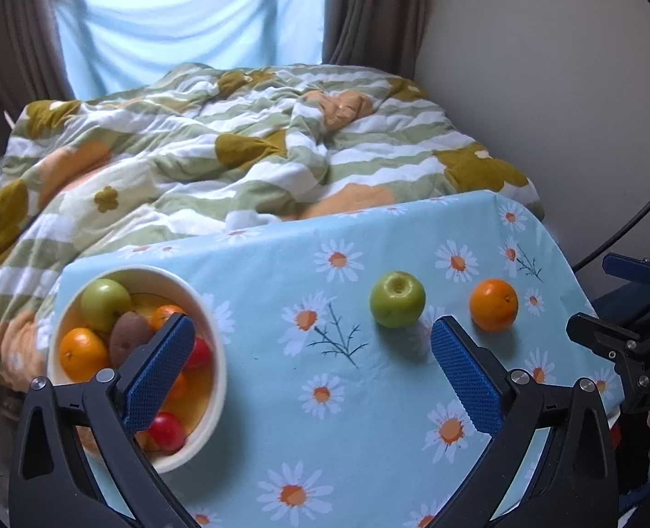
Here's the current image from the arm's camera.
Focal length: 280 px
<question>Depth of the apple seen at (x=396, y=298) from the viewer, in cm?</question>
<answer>It's about 23.7 centimetres away.</answer>
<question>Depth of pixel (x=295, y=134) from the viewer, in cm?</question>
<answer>It's about 61.8 centimetres away.</answer>
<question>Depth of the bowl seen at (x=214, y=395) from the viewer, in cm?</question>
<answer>It's about 19.5 centimetres away.</answer>
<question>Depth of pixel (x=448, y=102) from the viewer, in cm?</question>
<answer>It's about 96.6 centimetres away.</answer>
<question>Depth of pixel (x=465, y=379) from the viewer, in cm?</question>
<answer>It's about 8.4 centimetres away.</answer>
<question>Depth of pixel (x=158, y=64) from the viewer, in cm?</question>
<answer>It's about 91.0 centimetres away.</answer>
